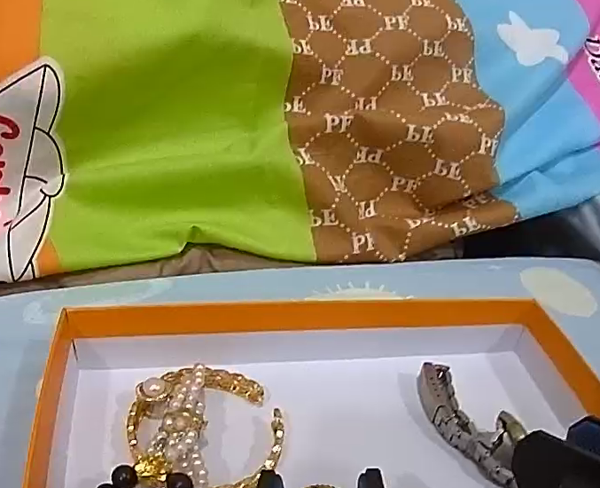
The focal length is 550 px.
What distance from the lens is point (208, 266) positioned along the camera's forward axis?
0.974 feet

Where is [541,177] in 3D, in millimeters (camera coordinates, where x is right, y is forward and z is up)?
(168, 356, 52)

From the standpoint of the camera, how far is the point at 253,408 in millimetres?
198

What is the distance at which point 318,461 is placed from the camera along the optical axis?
0.181m

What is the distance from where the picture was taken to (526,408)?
214mm

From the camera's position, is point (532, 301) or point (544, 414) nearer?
point (544, 414)

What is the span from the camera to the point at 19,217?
0.270 meters

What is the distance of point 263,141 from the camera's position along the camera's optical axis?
0.307 meters

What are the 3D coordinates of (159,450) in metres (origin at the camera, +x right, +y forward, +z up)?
(-0.045, 0.158, -0.063)

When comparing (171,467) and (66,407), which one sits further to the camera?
(66,407)

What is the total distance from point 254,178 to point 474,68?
186mm

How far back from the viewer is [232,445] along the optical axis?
0.182 metres

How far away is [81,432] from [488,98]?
0.320 m

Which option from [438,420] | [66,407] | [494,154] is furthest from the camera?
[494,154]

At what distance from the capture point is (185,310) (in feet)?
0.676

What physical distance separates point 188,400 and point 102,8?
21.9 cm

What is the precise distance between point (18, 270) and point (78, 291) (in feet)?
0.123

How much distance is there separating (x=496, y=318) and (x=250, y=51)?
202 mm

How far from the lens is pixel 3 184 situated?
27.6 centimetres

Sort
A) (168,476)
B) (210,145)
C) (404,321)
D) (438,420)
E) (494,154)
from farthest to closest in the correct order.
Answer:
(494,154)
(210,145)
(404,321)
(438,420)
(168,476)

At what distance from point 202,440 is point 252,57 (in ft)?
0.726

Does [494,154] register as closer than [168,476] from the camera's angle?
No

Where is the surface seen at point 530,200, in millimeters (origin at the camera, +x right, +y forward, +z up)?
(154, 346, 34)
